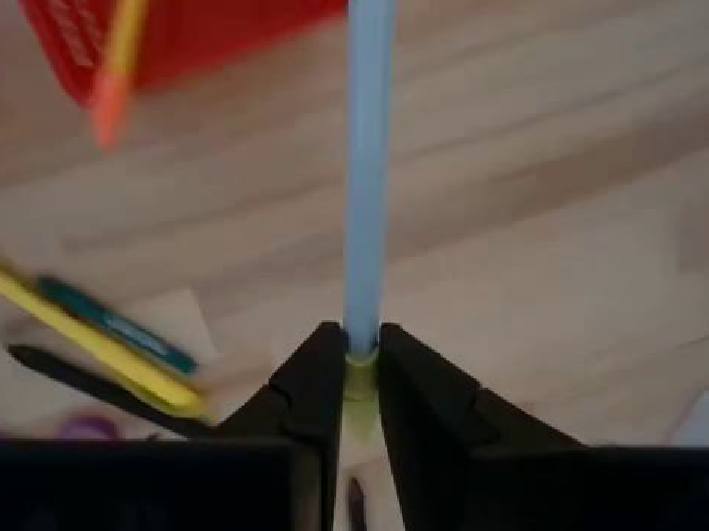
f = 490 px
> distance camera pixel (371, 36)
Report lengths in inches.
3.3
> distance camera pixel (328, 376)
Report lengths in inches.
3.1
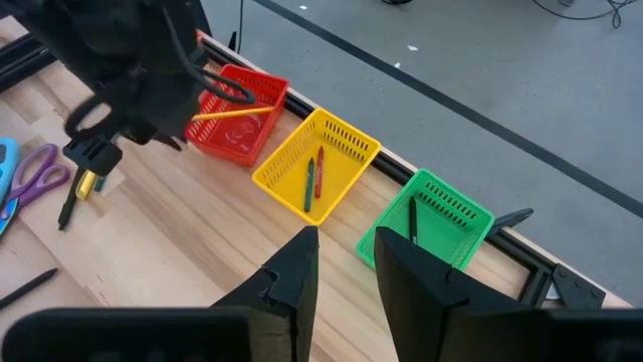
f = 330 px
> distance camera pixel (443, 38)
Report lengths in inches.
72.5
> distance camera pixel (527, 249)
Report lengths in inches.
16.9
